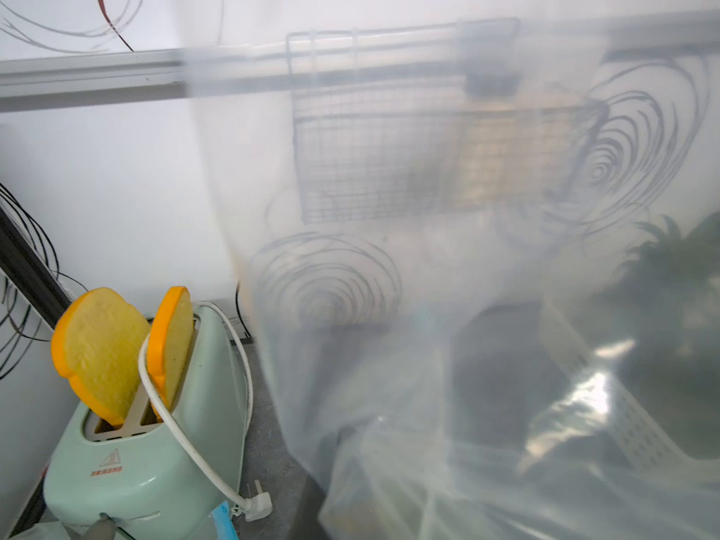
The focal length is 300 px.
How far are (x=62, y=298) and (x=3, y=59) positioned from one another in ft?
1.032

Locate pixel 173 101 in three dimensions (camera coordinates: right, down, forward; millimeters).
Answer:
(-223, -188, 343)

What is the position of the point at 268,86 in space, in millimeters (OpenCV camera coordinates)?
(-109, -203, 350)

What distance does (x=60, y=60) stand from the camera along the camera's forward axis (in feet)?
0.954

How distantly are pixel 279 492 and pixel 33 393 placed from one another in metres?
0.400

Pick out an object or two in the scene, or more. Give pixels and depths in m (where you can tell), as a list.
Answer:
- bag [513, 327]
- mint toaster [149, 449]: 0.246 m

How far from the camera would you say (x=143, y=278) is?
1.549 feet

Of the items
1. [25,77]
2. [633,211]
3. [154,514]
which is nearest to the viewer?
[154,514]

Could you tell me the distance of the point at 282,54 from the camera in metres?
0.323

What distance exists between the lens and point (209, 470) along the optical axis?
26.2cm

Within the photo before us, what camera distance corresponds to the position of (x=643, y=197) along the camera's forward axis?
1.881ft

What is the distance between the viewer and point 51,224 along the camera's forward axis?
39.5 centimetres

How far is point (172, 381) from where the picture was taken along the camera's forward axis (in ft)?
0.907

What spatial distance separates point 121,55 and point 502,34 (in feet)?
1.372

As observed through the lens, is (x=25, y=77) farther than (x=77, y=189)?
No

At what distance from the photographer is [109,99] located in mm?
329

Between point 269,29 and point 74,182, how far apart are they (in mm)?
316

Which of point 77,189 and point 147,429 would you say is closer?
point 147,429
